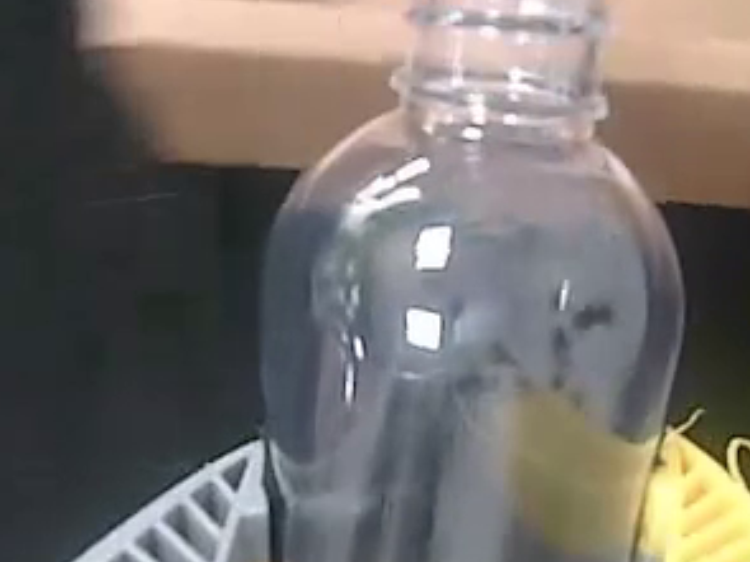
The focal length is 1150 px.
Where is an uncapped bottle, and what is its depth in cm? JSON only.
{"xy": [479, 232], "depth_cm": 10.5}
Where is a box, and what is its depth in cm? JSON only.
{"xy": [718, 141], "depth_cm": 16.9}
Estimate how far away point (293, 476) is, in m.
0.115
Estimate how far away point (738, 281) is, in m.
0.197
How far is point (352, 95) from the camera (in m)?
0.160
